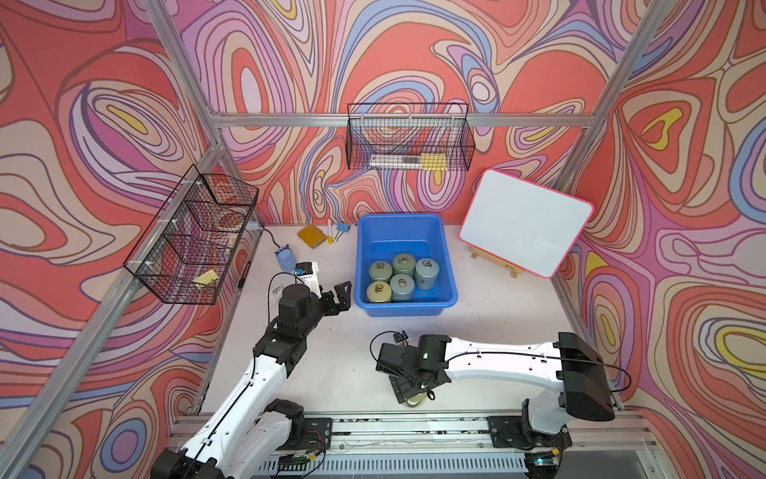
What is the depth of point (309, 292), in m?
0.610
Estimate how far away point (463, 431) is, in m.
0.764
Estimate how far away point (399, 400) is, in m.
0.674
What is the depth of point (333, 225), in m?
1.229
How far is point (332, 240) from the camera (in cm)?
117.0
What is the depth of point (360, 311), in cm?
96.3
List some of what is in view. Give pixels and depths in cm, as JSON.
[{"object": "blue-grey tea canister", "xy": [402, 286], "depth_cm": 92.7}, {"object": "wooden whiteboard stand", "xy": [476, 252], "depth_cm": 108.0}, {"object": "pink framed whiteboard", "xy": [533, 234], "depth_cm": 97.4}, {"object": "yellow sticky note pad", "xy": [313, 237], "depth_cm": 117.5}, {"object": "blue plastic basket", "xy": [380, 237], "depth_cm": 114.8}, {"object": "small blue clip", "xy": [342, 227], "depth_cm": 121.4}]
